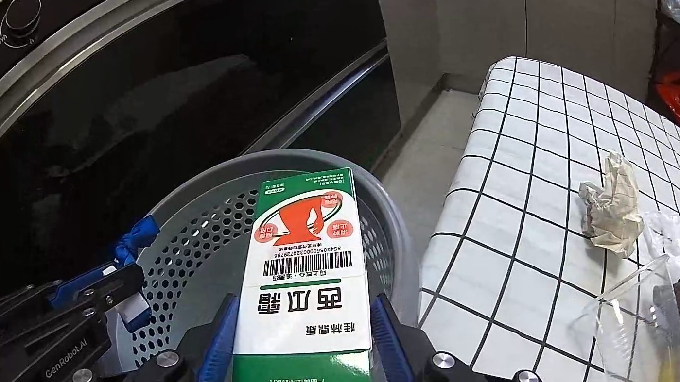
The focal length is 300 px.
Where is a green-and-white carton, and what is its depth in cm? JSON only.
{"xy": [303, 339], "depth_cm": 10.0}
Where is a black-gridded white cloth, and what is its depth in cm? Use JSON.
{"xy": [511, 269], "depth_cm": 15.9}
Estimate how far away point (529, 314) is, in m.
0.138
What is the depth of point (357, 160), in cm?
69.8
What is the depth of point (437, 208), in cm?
73.8
